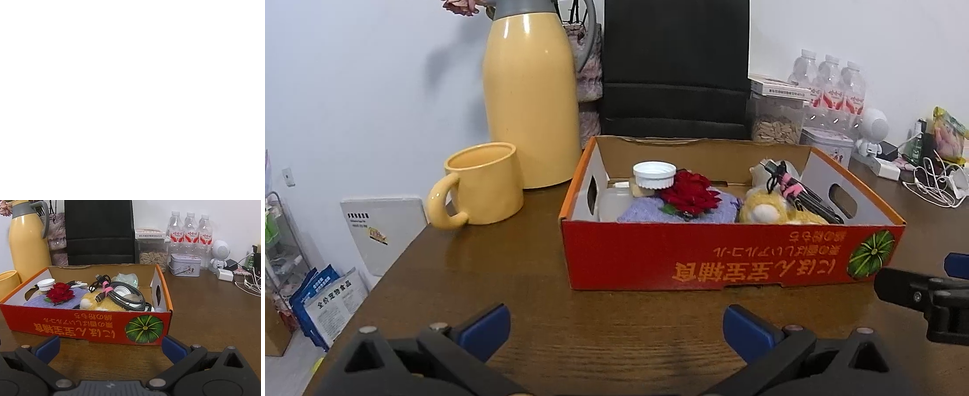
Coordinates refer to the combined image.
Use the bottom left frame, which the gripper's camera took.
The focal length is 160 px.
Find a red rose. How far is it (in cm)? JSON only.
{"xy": [60, 291], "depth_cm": 32.3}
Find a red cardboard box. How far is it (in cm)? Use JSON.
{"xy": [81, 325], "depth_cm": 25.5}
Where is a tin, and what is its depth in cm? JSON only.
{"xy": [184, 264], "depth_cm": 50.3}
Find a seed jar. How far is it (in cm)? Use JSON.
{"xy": [151, 253], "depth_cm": 52.7}
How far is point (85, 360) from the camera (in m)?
0.239
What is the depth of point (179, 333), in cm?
28.0
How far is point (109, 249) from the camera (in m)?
0.559
